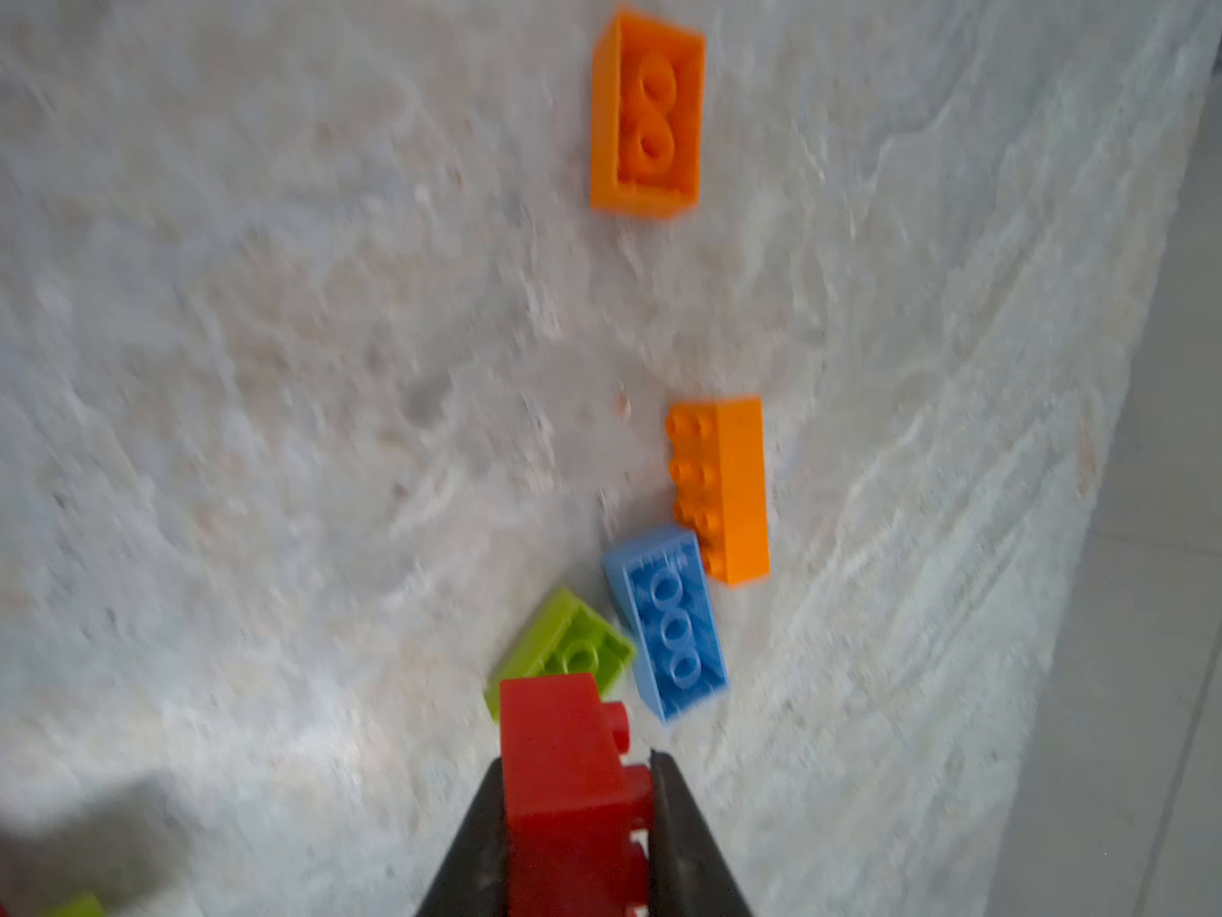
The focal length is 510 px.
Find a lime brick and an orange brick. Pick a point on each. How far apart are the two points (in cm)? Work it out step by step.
Lime brick: at (568, 643), depth ~ 18.2 cm
Orange brick: at (722, 489), depth ~ 18.3 cm
Offset across the image ~ 7.5 cm
Depth offset = 18.3 - 18.2 = 0.1 cm
Total distance = sqrt(offset across the image**2 + depth offset**2) = sqrt(7.5**2 + 0.1**2) = 7.5 cm
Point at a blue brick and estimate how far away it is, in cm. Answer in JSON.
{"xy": [671, 629], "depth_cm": 19.9}
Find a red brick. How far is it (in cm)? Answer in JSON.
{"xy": [568, 794], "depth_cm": 7.6}
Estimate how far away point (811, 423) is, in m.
0.239
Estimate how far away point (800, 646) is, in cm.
25.3
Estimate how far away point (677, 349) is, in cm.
20.8
